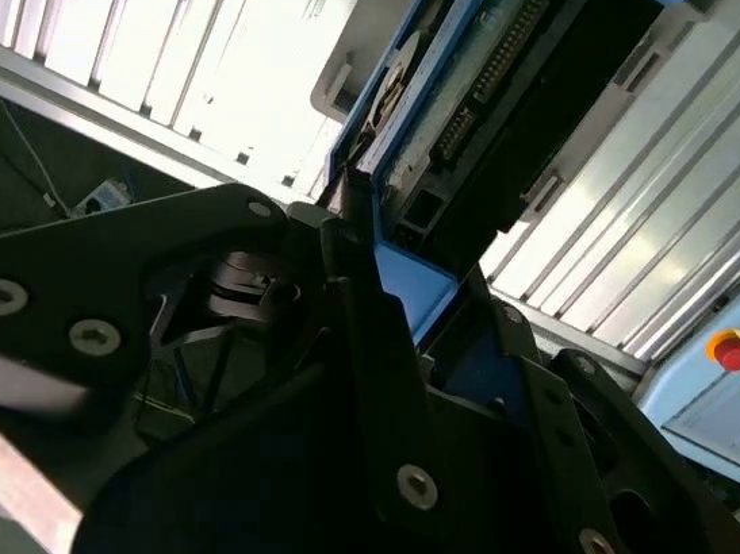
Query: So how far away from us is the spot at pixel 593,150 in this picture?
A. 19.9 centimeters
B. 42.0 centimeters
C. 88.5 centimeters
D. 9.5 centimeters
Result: B
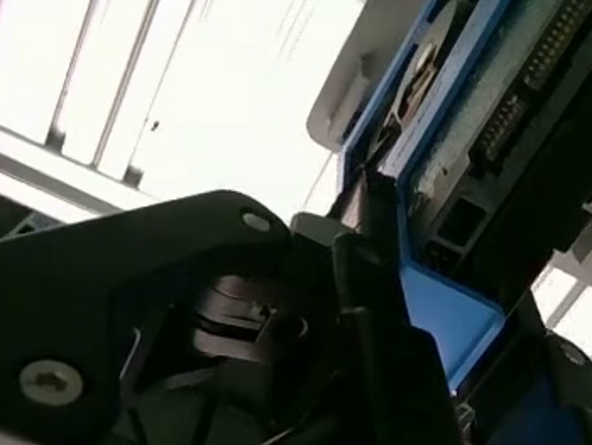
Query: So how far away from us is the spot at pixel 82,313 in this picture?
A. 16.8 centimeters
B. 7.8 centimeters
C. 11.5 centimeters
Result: B
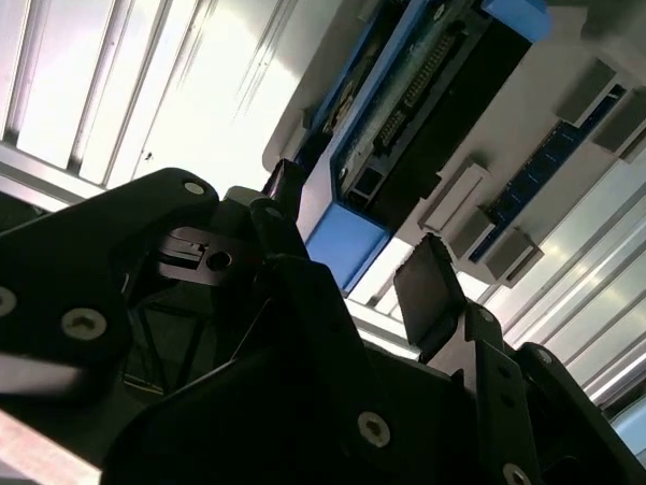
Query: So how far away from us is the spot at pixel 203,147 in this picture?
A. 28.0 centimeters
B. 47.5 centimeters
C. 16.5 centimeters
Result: A
